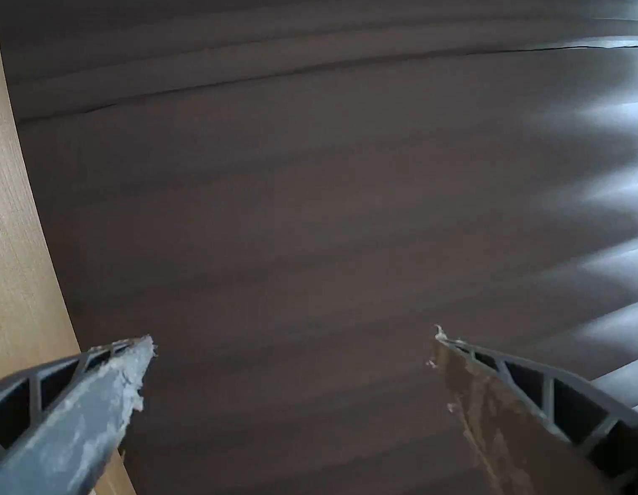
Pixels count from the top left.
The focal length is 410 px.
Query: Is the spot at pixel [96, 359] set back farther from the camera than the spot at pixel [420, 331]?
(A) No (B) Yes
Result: (A)
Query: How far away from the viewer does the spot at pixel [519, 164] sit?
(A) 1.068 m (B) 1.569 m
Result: (A)
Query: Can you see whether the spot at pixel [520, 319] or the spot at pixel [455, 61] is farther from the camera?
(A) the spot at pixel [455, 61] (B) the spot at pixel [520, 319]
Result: (B)
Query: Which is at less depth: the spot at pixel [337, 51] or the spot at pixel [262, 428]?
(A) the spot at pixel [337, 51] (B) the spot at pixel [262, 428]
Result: (A)
